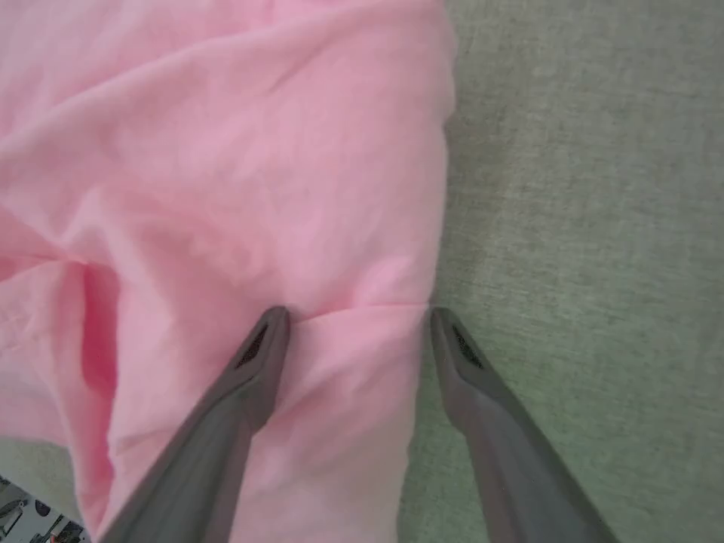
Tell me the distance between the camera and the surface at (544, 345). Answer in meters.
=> 0.099 m
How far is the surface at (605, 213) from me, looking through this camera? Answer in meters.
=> 0.099 m
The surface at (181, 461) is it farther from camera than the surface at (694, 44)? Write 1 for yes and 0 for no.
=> 0
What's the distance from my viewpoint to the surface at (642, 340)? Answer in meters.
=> 0.093 m
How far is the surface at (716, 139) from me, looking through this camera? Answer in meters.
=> 0.095 m
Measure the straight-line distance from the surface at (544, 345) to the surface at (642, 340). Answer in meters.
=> 0.024 m
